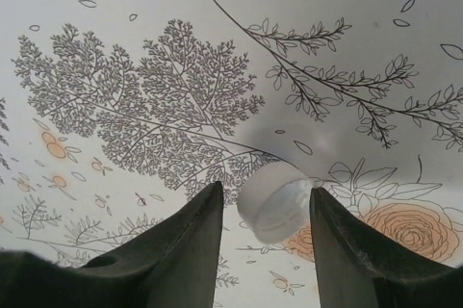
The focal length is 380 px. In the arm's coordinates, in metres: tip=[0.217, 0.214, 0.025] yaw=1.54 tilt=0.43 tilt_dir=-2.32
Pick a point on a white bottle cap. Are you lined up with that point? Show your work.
White bottle cap: pixel (274, 203)
Where the gripper would land: (266, 192)
Offset right in the picture ≈ 0.004 m
Offset up in the picture ≈ -0.004 m
Picture right, in the arm's axes = (cos(yaw), sin(yaw)) = (cos(1.54), sin(1.54)) = (0.031, 1.000)
Picture up, in the arm's axes = (-sin(yaw), cos(yaw)) = (-1.000, 0.031)
Move = offset right * picture right + offset up * picture up = 0.004 * (0.031, 1.000) + (-0.004) * (-1.000, 0.031) = (0.004, 0.004) m
Target = tip + move = (0.217, 0.214) + (0.004, 0.004) = (0.221, 0.218) m
Distance to move = sqrt(0.004^2 + 0.004^2) = 0.006 m
Lined up (within 0.02 m)? 0.006 < 0.02, so yes
